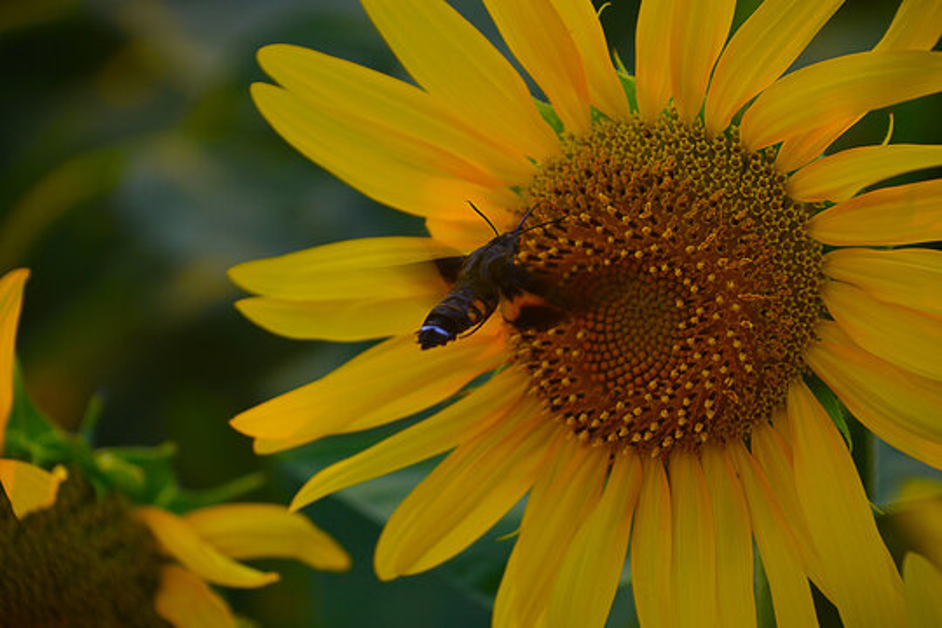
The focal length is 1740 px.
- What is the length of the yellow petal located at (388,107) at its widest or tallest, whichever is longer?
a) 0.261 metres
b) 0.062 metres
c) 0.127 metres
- b
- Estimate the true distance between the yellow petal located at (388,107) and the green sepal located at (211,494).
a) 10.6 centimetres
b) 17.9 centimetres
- a
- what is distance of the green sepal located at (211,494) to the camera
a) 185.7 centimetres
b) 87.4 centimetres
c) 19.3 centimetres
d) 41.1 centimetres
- d
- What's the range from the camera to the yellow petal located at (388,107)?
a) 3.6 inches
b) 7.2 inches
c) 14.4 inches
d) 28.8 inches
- c
